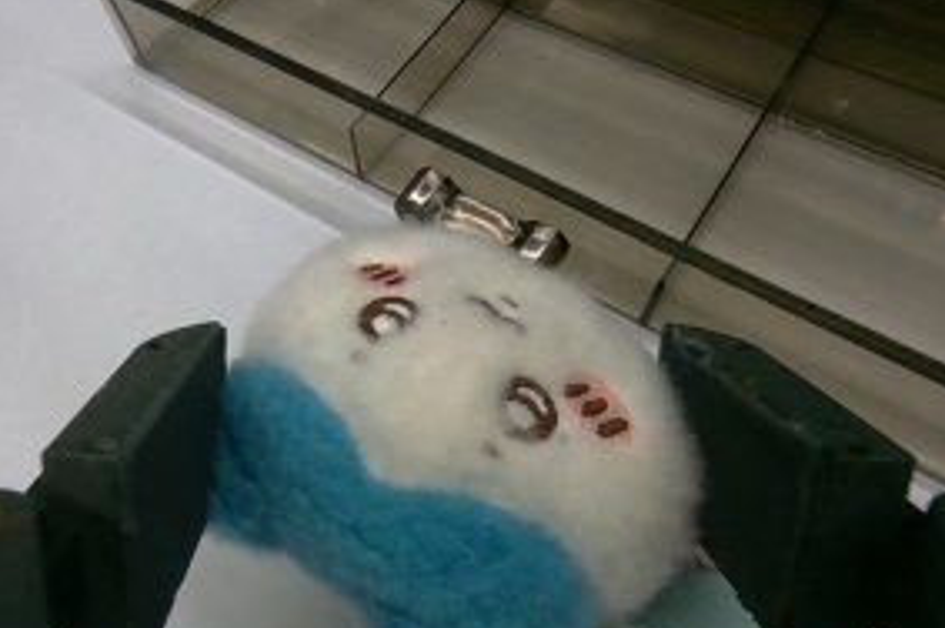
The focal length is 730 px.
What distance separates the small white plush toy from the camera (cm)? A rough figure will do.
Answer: Roughly 7 centimetres
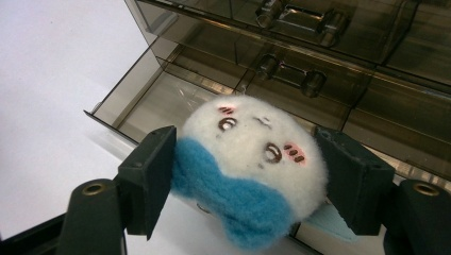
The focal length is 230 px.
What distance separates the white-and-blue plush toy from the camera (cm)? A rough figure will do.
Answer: Roughly 7 centimetres
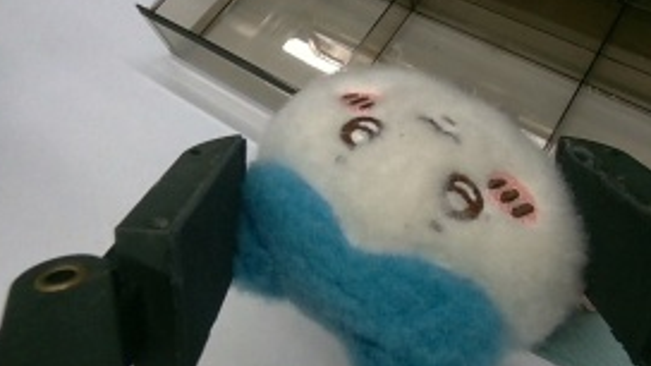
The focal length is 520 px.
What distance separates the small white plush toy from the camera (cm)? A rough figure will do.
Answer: Roughly 7 centimetres
